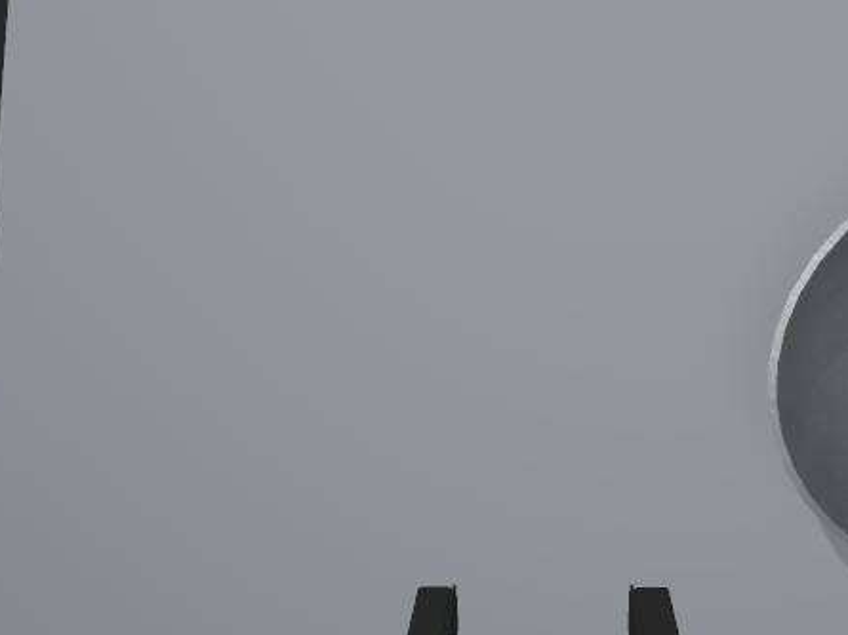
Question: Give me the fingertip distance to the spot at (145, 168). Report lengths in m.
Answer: Looks like 0.343m.

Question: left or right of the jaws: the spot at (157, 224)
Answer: The spot at (157, 224)? left.

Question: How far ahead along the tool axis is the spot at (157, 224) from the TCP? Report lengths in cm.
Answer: 27.7cm ahead.

